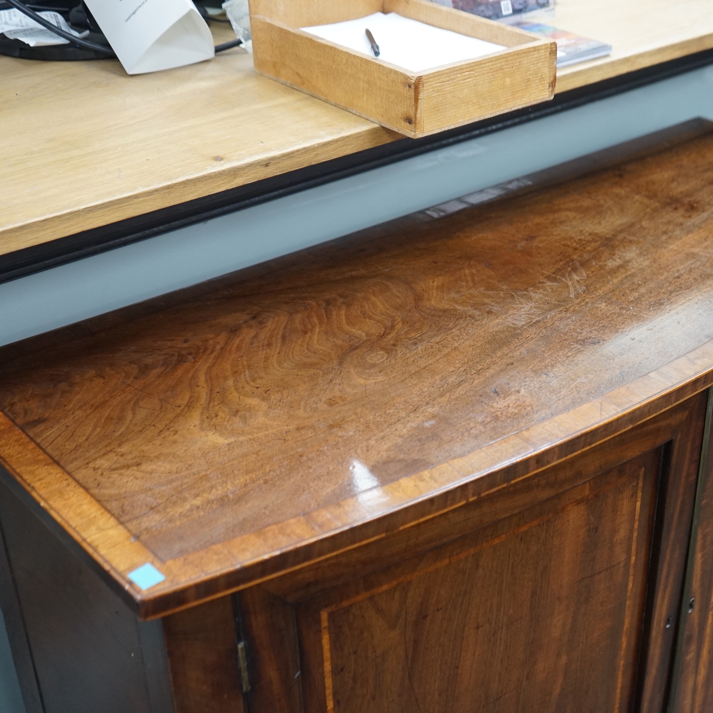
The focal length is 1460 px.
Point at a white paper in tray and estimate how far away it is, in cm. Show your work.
Position in the image: (405, 41)
Edge pixels: (300, 28), (501, 49)
Size in pixels = √((501 − 300)² + (49 − 28)²) = 202 px
Physical size ≈ 22.9 cm
Distance from the camera = focal length × physical size / size in pixels = 1460 × 22.9 / 202 = 165.5 cm
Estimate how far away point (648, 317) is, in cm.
158.7
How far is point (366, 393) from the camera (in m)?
1.465
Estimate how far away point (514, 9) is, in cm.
179.1
